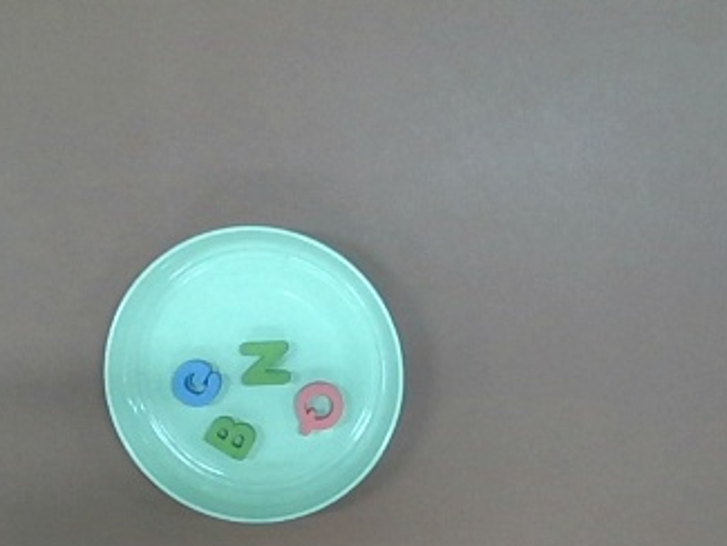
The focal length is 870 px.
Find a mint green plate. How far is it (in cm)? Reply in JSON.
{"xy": [253, 345], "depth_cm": 59.1}
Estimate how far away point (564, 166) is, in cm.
56.9
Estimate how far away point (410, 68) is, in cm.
56.1
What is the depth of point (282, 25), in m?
0.559
